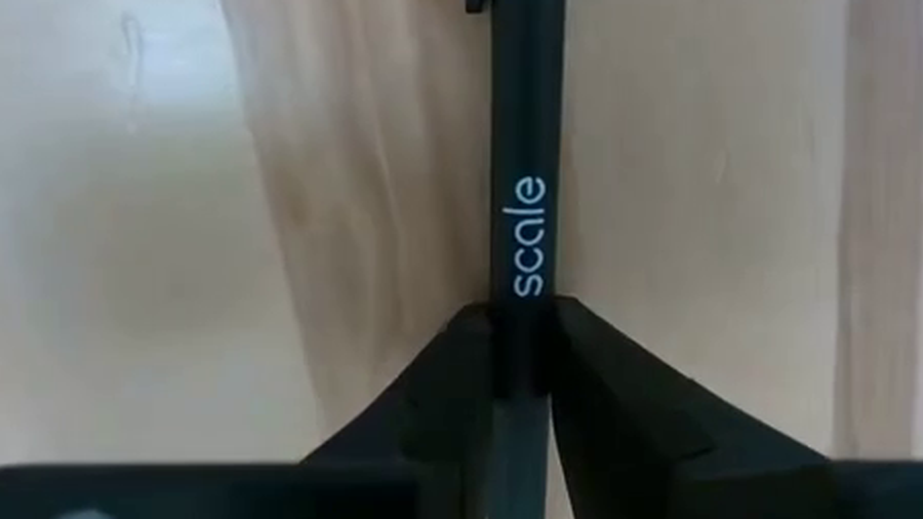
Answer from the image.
wrist camera: gripper needs up or down to point at the black pen at (524,85)?
up
